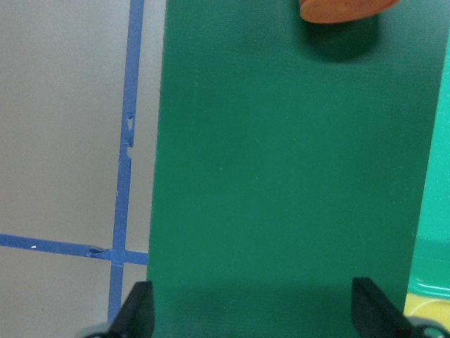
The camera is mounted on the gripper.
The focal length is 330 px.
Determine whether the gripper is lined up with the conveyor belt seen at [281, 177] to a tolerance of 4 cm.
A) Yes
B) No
B)
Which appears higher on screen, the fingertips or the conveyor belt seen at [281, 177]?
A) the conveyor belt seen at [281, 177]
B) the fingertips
A)
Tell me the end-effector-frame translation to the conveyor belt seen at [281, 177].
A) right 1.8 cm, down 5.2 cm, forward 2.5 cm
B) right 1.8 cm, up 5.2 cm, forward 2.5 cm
B)
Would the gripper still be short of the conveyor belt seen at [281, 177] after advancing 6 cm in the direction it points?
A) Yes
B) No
B)
